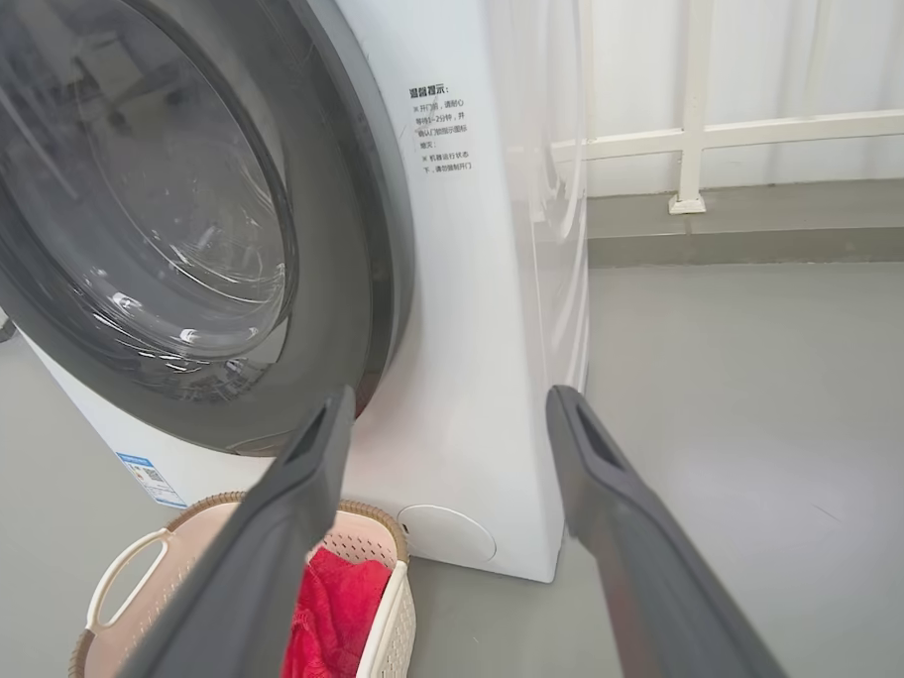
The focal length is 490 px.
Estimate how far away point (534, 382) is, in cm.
36.9
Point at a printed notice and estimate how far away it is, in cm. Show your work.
Location: (441, 121)
Edge pixels: (416, 132), (467, 125)
Apparent size = √((467 - 416)² + (132 - 125)²) = 51 px
True size ≈ 2.9 cm
Depth = focal length · true size / apparent size = 490 · 2.9 / 51 = 27.9 cm
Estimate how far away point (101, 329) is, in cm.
48.7
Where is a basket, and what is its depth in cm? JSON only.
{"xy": [362, 537], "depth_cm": 50.0}
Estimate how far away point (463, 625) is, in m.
0.52
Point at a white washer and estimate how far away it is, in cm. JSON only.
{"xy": [291, 86], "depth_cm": 25.4}
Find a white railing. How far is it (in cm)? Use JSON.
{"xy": [693, 139], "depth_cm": 103.1}
